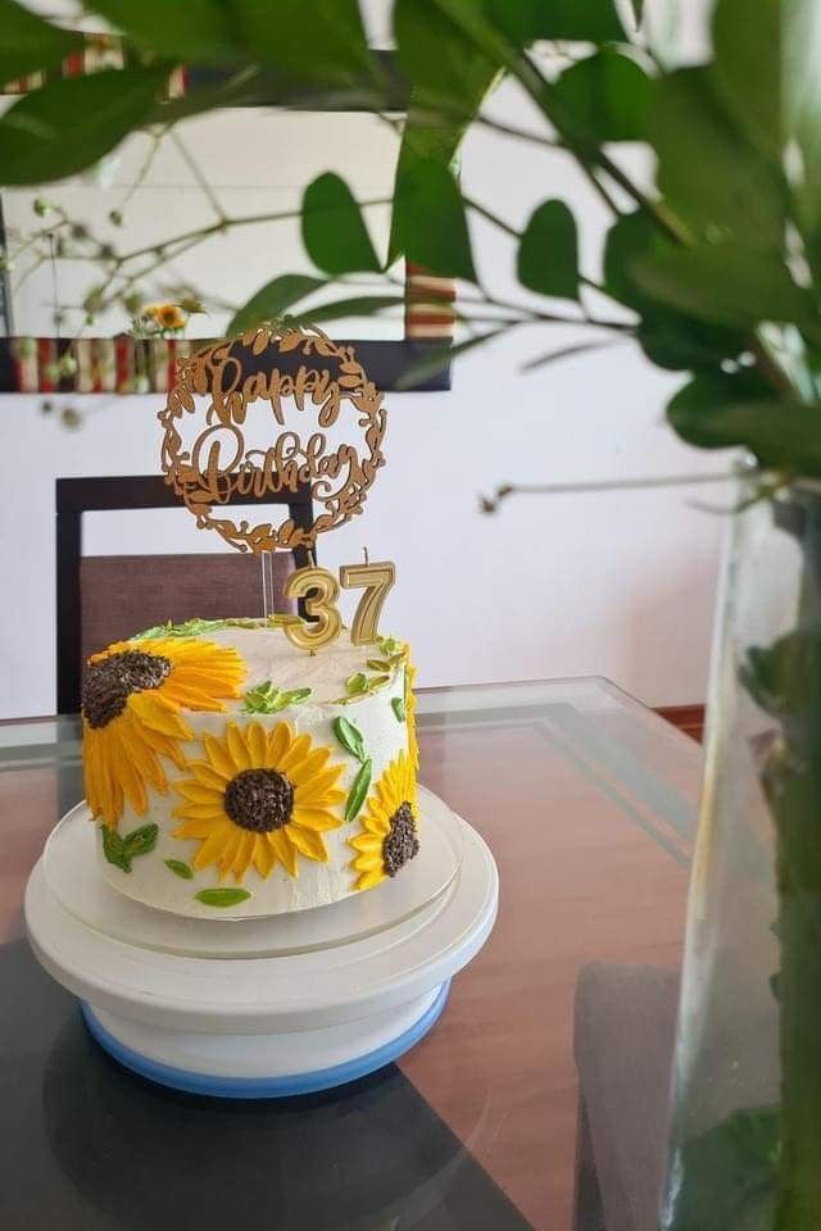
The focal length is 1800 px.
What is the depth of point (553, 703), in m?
1.610
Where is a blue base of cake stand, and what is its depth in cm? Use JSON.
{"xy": [267, 1082], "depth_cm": 103.4}
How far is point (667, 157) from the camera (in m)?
0.632
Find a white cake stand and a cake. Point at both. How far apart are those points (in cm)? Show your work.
White cake stand: at (264, 968), depth: about 106.0 cm
Cake: at (249, 768), depth: about 110.1 cm
Offset across the image: about 11.5 cm
Depth offset = 110.1 - 106.0 = 4.1 cm
Distance = sqrt(offset across the image^2 + depth offset^2) = sqrt(11.5^2 + 4.1^2) = 12.2 cm
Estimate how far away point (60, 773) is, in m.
1.444
